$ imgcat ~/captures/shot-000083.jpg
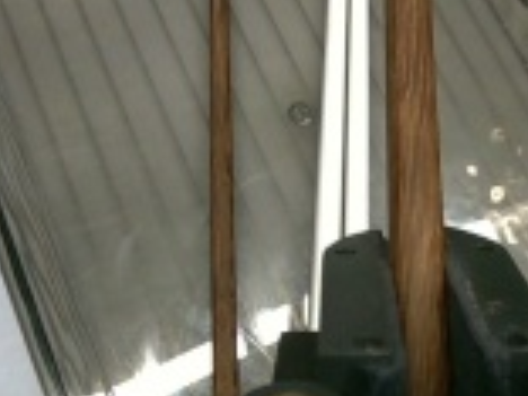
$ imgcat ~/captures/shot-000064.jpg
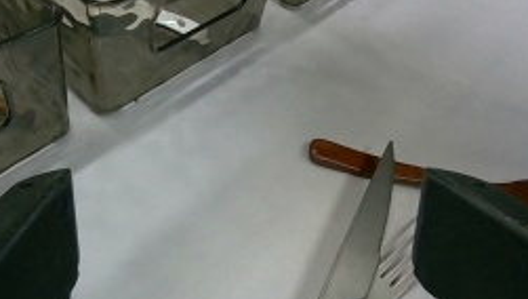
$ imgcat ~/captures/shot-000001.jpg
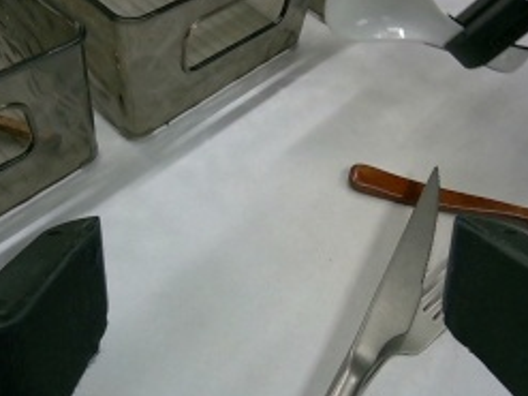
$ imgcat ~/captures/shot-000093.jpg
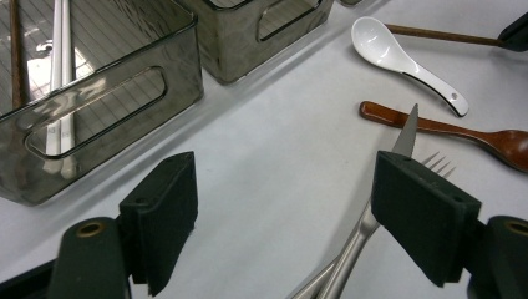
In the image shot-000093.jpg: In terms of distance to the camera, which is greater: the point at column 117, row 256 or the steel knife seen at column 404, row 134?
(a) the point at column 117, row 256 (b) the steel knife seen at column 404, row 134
(b) the steel knife seen at column 404, row 134
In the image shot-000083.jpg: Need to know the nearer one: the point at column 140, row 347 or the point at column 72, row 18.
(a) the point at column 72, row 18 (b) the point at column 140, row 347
(b) the point at column 140, row 347
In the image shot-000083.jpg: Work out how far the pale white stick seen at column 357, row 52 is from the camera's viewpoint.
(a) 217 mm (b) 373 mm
(a) 217 mm
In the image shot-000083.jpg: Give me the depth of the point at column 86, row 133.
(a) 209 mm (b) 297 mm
(a) 209 mm
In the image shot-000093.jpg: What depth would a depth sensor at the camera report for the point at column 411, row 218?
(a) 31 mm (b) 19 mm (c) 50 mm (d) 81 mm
(d) 81 mm
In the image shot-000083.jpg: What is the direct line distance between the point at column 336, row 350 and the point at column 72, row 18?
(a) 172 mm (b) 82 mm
(a) 172 mm
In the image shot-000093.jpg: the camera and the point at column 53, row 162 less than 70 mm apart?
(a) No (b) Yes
(a) No
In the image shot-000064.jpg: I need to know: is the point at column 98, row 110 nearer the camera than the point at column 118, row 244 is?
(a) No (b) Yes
(a) No
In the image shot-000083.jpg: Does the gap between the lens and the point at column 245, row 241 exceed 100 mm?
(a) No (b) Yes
(b) Yes
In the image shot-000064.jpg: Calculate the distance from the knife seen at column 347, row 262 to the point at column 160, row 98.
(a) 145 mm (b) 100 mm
(a) 145 mm
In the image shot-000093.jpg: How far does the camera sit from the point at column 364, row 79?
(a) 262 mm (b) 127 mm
(a) 262 mm
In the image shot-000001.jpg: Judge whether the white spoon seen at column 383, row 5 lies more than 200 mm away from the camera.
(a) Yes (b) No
(a) Yes
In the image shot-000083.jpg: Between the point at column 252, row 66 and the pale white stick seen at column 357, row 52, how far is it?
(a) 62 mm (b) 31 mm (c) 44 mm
(b) 31 mm
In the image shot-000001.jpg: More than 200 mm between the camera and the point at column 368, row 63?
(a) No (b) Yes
(b) Yes
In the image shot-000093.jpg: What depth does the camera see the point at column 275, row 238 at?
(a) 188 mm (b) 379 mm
(a) 188 mm
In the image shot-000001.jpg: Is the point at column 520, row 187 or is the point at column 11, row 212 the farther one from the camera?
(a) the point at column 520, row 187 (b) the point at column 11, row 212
(a) the point at column 520, row 187
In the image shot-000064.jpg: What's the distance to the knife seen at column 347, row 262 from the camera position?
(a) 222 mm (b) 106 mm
(a) 222 mm
